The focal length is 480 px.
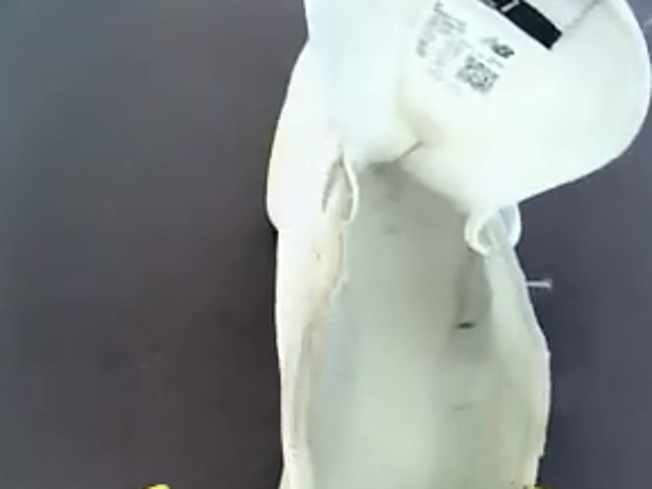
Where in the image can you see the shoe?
(410, 440)

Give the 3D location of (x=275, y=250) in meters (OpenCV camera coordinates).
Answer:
(-0.025, 0.003, 0.230)

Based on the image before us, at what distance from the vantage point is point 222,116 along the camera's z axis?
0.25 meters

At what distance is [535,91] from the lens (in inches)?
3.94

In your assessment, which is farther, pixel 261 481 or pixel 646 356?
pixel 646 356

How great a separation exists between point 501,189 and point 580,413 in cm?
15.8

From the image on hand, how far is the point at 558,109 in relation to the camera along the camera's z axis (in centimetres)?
9.8

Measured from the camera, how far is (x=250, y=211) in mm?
236

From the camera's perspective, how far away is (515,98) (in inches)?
4.16

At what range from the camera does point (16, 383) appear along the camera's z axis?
0.21 m

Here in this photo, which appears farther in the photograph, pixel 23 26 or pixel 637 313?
pixel 23 26

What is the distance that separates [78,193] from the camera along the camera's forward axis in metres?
0.24

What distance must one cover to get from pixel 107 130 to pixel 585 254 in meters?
0.27

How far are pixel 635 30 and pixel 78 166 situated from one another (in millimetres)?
259

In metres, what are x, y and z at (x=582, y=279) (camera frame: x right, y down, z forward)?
(0.139, 0.015, 0.233)

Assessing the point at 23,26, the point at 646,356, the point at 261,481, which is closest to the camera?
the point at 261,481

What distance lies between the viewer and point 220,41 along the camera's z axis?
0.27m

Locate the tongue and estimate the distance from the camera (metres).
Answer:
(499, 10), 0.093 metres

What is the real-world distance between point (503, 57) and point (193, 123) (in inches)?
7.37
